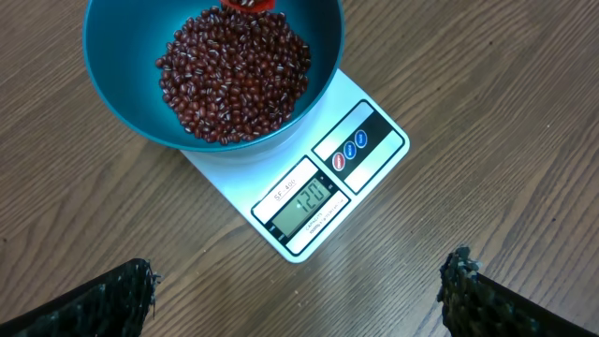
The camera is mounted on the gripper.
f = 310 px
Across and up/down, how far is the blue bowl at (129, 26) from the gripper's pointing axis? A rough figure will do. Left 0.13 meters and up 0.07 meters
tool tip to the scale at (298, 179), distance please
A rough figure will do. 0.17 meters
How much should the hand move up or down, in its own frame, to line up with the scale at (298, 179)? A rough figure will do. Down 0.05 meters
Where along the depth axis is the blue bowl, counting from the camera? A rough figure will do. 0.23 meters
